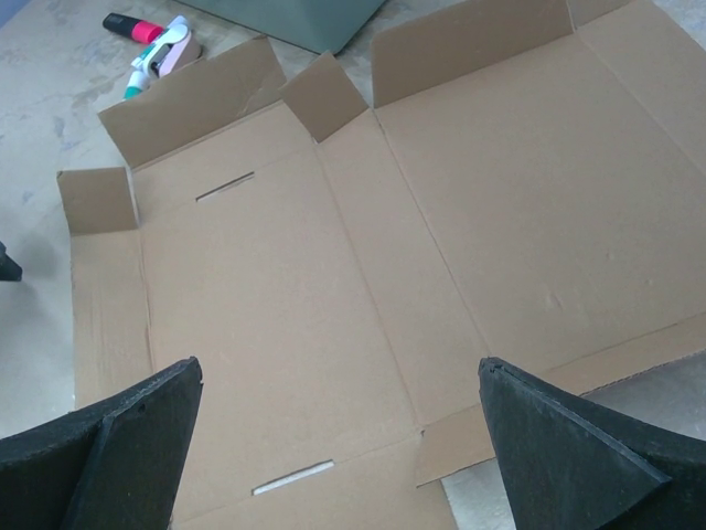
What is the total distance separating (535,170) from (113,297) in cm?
35.5

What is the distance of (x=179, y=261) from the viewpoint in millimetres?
414

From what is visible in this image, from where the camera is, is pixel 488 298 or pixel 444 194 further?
pixel 444 194

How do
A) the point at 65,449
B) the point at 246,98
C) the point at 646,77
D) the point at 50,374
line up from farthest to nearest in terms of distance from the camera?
the point at 246,98 > the point at 50,374 > the point at 646,77 > the point at 65,449

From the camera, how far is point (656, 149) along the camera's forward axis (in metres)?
0.340

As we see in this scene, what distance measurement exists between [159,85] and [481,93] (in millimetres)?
288

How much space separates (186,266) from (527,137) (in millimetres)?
297

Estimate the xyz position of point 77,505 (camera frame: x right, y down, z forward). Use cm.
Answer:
(-4.6, 4.0, 7.8)

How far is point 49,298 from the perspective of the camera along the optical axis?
440 millimetres

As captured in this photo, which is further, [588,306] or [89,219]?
[89,219]

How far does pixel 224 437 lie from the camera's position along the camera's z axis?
1.101 ft

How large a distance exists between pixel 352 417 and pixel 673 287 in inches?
8.62

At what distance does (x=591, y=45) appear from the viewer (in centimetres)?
39.4

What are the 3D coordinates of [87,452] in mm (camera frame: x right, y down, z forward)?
(-47, 33, 83)

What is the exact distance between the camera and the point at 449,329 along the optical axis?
32.4 centimetres

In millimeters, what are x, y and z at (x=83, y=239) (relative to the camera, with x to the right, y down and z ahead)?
(-242, -23, 424)

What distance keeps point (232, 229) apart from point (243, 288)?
0.060 metres

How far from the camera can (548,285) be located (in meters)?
0.319

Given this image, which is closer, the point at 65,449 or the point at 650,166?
the point at 65,449

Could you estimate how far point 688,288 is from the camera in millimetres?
296

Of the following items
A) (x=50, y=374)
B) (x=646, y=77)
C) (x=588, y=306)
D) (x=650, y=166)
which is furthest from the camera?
(x=50, y=374)

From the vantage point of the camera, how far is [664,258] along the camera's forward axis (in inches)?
12.08

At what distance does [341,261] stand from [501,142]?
15.6 centimetres
